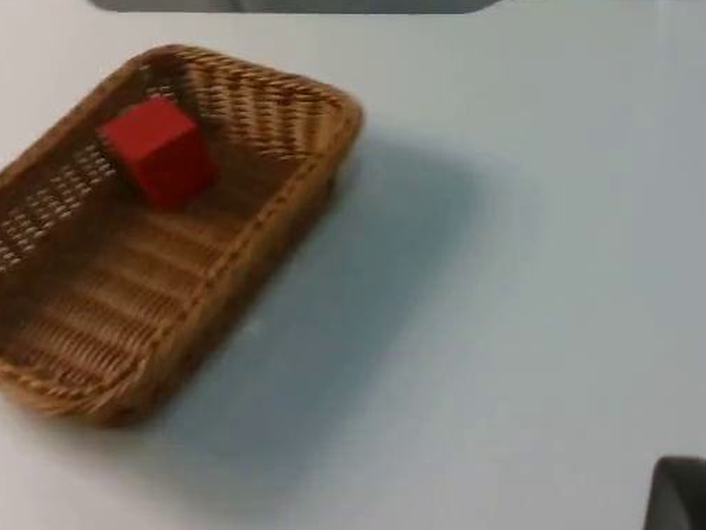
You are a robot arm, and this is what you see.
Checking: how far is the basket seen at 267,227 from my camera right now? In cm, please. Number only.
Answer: 53.3
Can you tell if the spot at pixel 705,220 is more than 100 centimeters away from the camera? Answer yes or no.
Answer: No
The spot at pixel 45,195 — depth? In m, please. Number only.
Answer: 0.615
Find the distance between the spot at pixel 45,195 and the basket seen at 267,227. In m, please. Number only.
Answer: 0.185
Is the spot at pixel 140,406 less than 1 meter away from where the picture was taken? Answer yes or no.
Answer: Yes
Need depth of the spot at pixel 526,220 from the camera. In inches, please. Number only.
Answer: 23.1
